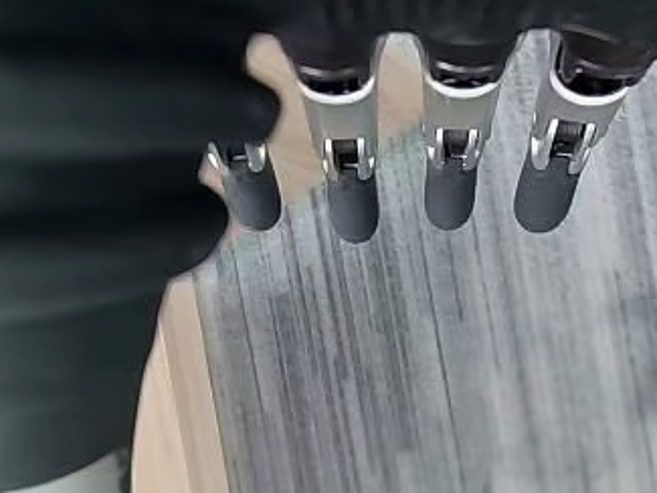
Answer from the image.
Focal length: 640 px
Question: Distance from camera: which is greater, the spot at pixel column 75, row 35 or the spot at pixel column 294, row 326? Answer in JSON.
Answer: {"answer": "spot at pixel column 294, row 326"}

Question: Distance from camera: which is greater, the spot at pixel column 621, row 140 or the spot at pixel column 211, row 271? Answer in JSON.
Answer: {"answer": "spot at pixel column 211, row 271"}

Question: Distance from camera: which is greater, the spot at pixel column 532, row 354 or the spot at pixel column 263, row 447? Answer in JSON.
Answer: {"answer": "spot at pixel column 263, row 447"}

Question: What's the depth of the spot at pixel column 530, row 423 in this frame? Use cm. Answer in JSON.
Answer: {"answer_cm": 62.5}

